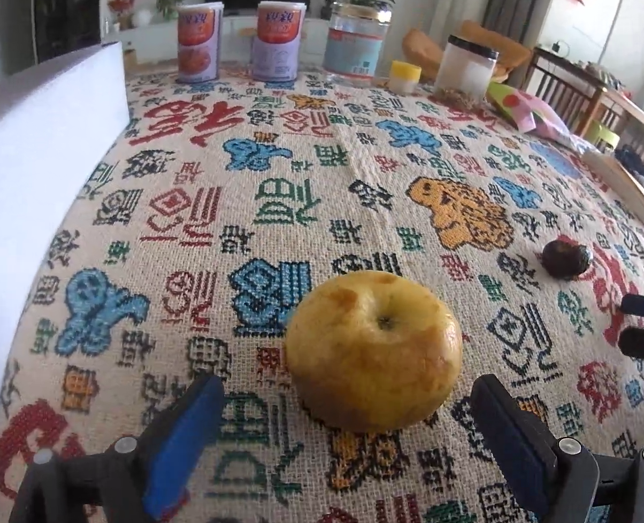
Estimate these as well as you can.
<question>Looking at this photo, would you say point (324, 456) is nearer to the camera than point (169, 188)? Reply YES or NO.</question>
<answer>YES</answer>
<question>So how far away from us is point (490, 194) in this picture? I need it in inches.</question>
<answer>10.9 in</answer>
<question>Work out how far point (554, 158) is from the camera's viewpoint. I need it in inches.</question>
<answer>15.8 in</answer>
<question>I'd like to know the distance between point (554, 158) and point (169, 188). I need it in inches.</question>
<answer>20.2 in</answer>
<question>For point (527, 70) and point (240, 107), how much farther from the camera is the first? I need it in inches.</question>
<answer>55.2 in</answer>
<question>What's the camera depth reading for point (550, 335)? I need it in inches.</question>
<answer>6.7 in</answer>
